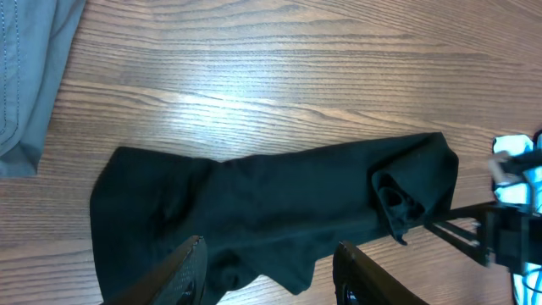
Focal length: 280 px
How far away along the pointing direction is the grey shorts at (30, 68) from the gripper fingertips? A rough figure will do.
=> About 13 cm
Relative to the gripper, how far over to the left or right is the grey shorts at (30, 68)? A rough figure will do.
=> Left: 17 cm
